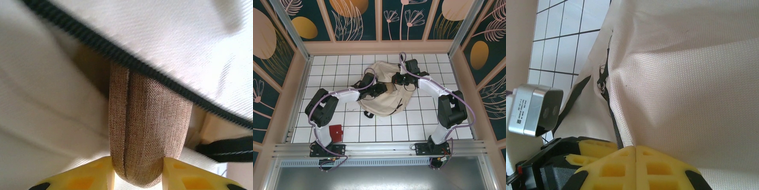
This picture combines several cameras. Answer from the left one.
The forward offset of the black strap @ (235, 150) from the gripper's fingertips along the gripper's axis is 1.9 cm.
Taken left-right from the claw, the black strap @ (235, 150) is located 6.5 cm to the right.
